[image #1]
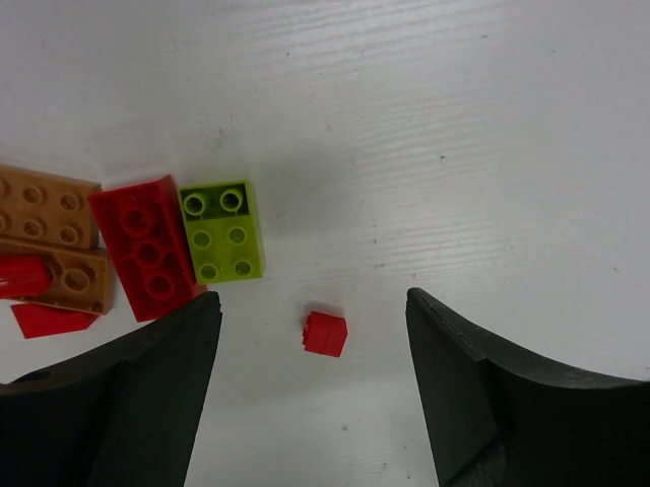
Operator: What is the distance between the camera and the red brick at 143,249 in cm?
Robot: 18.2 cm
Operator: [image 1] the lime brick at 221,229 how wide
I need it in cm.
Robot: 3.3 cm
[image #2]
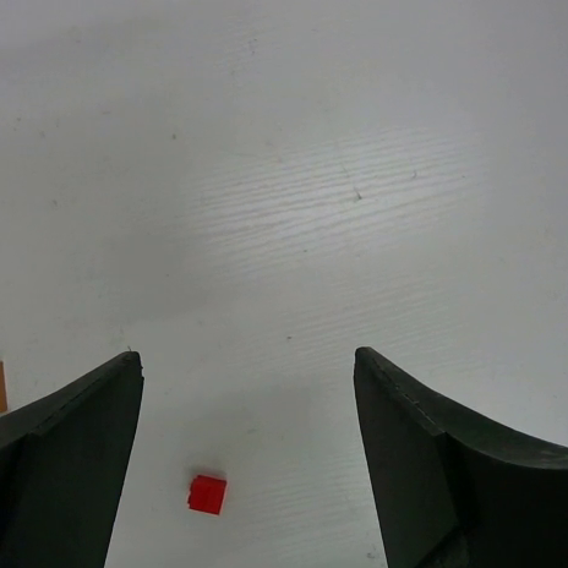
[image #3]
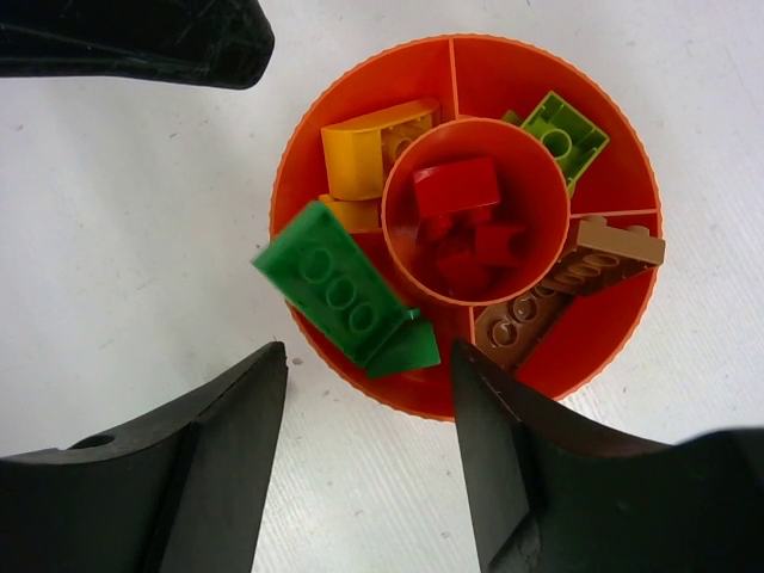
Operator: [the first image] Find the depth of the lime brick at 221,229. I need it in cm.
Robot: 18.1 cm
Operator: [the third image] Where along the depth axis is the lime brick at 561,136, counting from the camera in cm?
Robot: 19.1 cm
